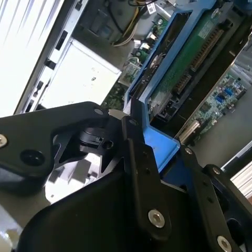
The distance of the point at <27, 241> from the disk @ <184, 68> is about 12.0cm.
The point at <115, 243> has a depth from the camera of 6.0cm.
The range from the camera to the disk @ <184, 68> is 13.1cm.
The distance from the camera to the point at <27, 241> is 5.3cm.
The point at <196, 57> is at a depth of 12.7cm.
The distance from the camera to the point at <116, 100> is 47.5cm.
The point at <174, 78> and the point at <147, 16> differ in depth, and the closer of them is the point at <174, 78>.
The distance between the camera and the point at <114, 233> comes out to 6.2cm.
